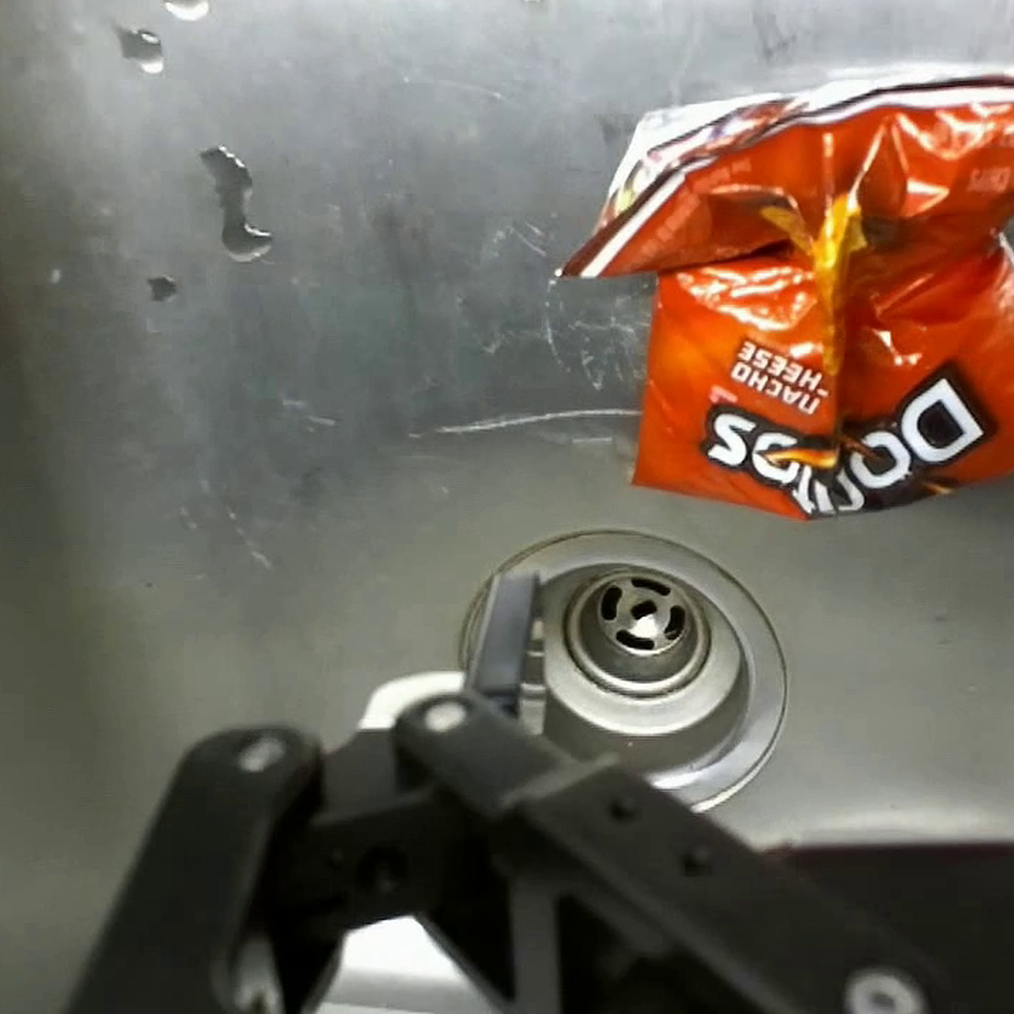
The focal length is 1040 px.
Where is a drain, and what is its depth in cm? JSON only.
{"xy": [657, 677], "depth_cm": 39.3}
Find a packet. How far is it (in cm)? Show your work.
Pixel: (860, 375)
Opposite edges: (850, 81), (866, 508)
Size in the image = sqrt((866 - 850)^2 + (508 - 81)^2) = 427 px
Physical size ≈ 10.4 cm
Depth = focal length * physical size / size in the image = 1040 * 10.4 / 427 = 25.3 cm
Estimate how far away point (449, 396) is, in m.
0.33
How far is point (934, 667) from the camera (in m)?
0.34
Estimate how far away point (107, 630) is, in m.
0.37
